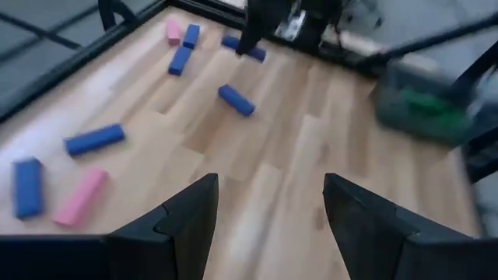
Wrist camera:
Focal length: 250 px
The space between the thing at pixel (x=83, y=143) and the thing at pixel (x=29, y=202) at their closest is 1.3 inches.
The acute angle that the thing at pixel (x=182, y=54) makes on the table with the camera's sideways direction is 82 degrees.
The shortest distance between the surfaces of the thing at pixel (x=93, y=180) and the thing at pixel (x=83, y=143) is 1.4 inches.
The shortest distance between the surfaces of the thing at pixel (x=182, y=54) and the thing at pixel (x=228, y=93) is 3.2 inches.
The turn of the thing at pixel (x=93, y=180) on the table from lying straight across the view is 76 degrees.
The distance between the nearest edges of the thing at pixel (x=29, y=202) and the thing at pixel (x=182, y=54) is 10.0 inches.
